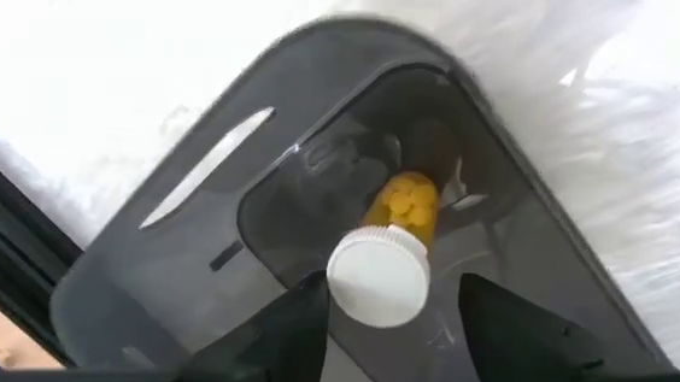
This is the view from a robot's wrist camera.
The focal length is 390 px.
Tell me how to nudge the arm so it's aiming right at the white cap at column 381, row 277. Use a full sentence. Aligning the claw with the white cap at column 381, row 277 in the gripper's frame takes 5 mm left and 7 mm up.
Tell me how to nudge the arm so it's aiming right at the bin at column 274, row 145. Use a full sentence. Aligning the claw with the bin at column 274, row 145 in the gripper's frame takes 48 mm left and 28 mm up.
How far ahead of the fingertips is the bin at column 274, row 145, measured along the gripper's pointing direction? Use a full sentence. For the fingertips to be even with the bin at column 274, row 145, the arm must advance 73 mm.
